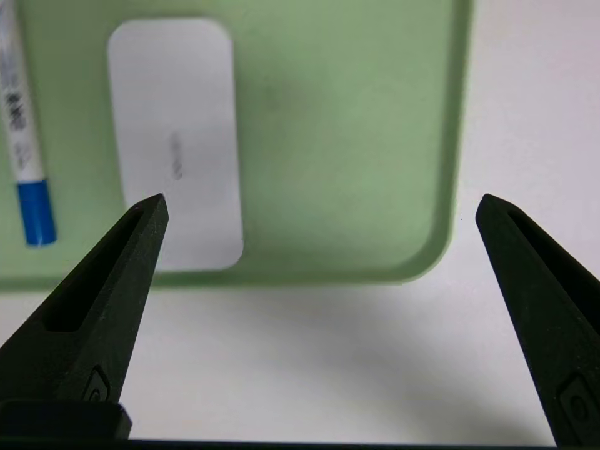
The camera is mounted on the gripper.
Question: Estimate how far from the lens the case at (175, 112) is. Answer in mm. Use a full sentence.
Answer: The camera is separated from the case at (175, 112) by 198 mm.

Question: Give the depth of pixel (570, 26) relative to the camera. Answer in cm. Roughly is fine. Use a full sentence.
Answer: The estimated depth of pixel (570, 26) from the camera is 23 cm.

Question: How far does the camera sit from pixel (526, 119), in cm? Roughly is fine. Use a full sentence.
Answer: Pixel (526, 119) has a depth from the camera of 24 cm.

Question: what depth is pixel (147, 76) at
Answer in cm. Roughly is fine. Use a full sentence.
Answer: The camera is separated from pixel (147, 76) by 19 cm.

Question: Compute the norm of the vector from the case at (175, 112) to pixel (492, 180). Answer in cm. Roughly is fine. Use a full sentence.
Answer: The case at (175, 112) and pixel (492, 180) sit about 19 cm from each other.

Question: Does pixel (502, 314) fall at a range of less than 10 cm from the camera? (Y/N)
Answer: N

